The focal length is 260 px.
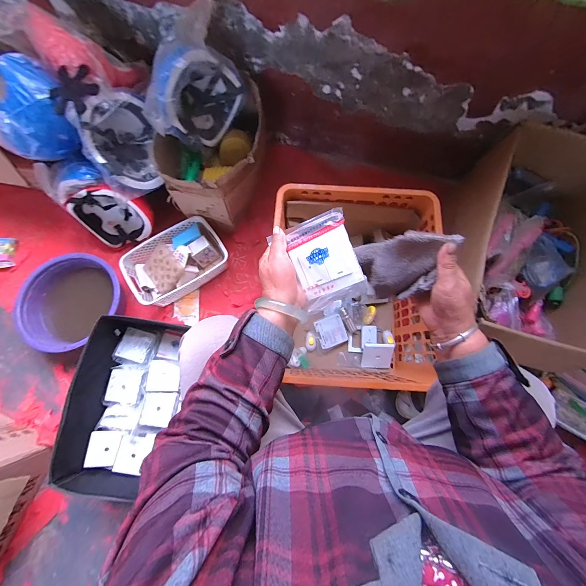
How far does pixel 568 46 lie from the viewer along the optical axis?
1.926 feet

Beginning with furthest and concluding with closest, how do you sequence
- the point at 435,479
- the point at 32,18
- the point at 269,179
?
the point at 269,179 → the point at 32,18 → the point at 435,479

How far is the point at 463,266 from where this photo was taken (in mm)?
629

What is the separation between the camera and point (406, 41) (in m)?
0.626

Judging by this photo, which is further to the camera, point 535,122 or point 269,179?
point 269,179

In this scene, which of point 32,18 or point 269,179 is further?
point 269,179

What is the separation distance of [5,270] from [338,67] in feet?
4.128

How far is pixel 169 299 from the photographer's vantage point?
88.4 cm

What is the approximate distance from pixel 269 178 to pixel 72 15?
0.667 m

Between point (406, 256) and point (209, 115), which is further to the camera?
point (209, 115)

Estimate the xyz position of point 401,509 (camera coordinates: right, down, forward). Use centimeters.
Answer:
(8.8, 17.5, 21.2)

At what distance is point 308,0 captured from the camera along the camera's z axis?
0.595 metres

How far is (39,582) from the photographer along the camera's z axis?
2.441ft

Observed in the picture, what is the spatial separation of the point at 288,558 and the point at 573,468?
0.321 m

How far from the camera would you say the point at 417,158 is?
894 mm

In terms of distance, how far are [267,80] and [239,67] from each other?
0.274 feet

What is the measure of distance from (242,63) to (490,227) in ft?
2.594

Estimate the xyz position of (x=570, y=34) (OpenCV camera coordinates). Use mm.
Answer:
(594, -554, 564)

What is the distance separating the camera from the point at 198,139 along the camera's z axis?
76.1cm

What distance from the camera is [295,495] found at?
0.228m

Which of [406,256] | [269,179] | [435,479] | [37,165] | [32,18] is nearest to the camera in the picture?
[435,479]

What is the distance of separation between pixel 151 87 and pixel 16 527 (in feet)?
4.040

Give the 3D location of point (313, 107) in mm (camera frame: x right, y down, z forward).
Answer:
(63, -583, 827)
